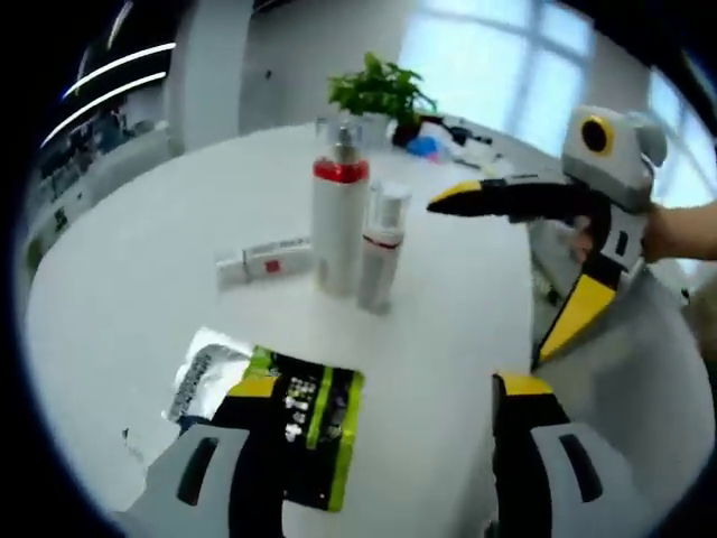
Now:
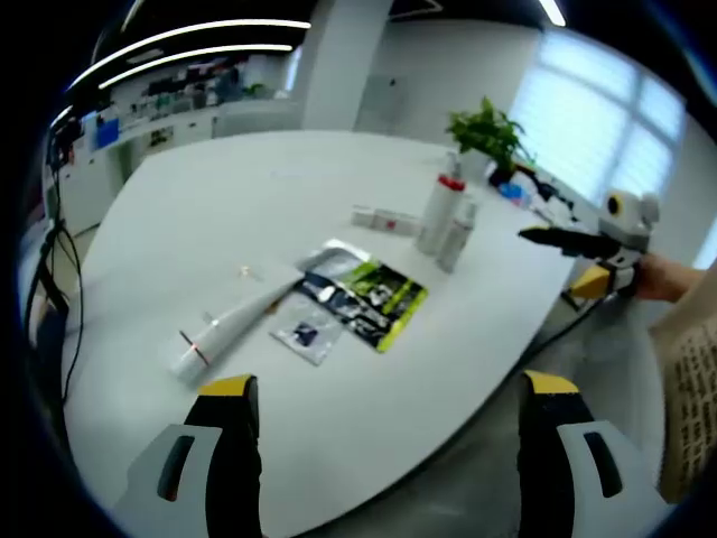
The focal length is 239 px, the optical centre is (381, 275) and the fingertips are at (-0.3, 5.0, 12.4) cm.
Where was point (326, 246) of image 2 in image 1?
[194, 350]
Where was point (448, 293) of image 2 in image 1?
[392, 352]
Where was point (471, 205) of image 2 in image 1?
[388, 203]
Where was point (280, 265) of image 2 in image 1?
[151, 417]
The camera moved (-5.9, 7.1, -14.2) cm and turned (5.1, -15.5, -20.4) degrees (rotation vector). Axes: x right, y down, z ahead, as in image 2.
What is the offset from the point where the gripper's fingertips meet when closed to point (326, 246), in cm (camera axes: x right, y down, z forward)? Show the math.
In image 1: (194, 350)
Lens distortion: too large to triangulate
Estimated depth ≈ 34.1 cm
Right of the camera ≈ -8.0 cm
Down from the camera ≈ -4.4 cm
From the fingertips = (right, down, depth) - fingertips = (-8.0, -4.4, 34.1) - (-0.3, 5.0, 12.4) = (-7.7, -9.4, 21.7) cm
Between the fingers? no
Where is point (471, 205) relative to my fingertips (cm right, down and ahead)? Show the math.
In image 1: (388, 203)
Lens distortion: too large to triangulate
Estimated depth ≈ 29.6 cm
Right of the camera ≈ 12.2 cm
Down from the camera ≈ -9.5 cm
From the fingertips = (right, down, depth) - fingertips = (12.2, -9.5, 29.6) - (-0.3, 5.0, 12.4) = (12.5, -14.5, 17.2) cm
Between the fingers? no
